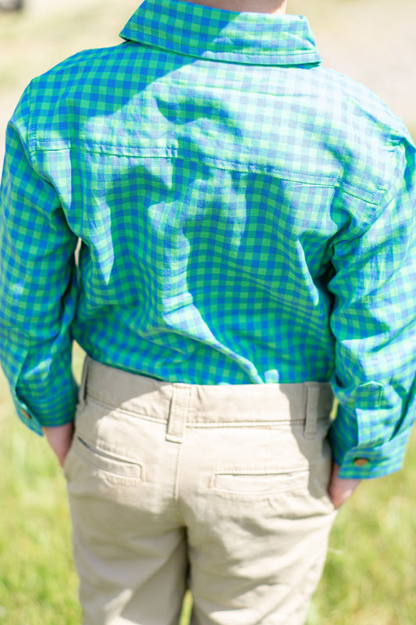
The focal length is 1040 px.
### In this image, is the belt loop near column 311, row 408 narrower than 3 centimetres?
yes

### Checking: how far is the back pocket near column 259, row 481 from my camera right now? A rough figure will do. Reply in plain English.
About 91 centimetres.

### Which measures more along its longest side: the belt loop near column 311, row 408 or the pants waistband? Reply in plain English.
The pants waistband, in real size.

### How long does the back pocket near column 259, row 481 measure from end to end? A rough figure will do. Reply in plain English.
Roughly 8 centimetres.

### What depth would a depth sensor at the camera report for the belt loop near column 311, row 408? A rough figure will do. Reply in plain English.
It's roughly 93 centimetres from the lens.

